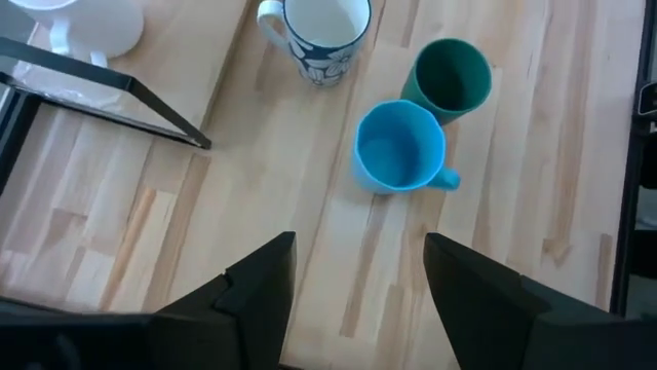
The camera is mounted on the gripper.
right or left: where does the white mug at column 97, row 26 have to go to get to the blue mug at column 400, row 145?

Right

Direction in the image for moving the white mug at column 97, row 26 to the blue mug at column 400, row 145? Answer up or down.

Down

